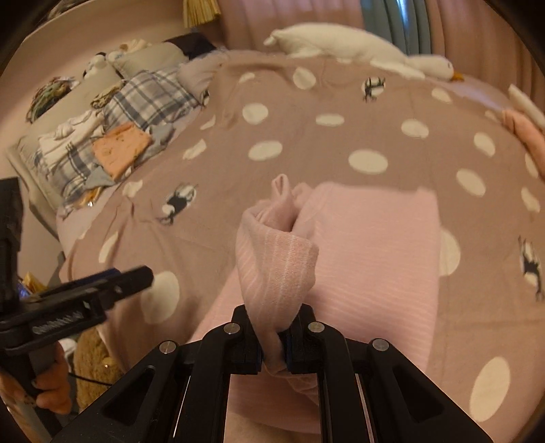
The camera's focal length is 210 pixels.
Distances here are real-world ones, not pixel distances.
- Quick check: how far is the point at (172, 246) from the point at (182, 230)?
- ~3.1 cm
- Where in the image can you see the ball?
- not in frame
- Which of the point at (118, 227) and the point at (215, 224) is the camera farther from?
- the point at (118, 227)
- At which pixel can you see the spotted bedspread, and how far away, in centimeters?
- (306, 143), 37.4 cm
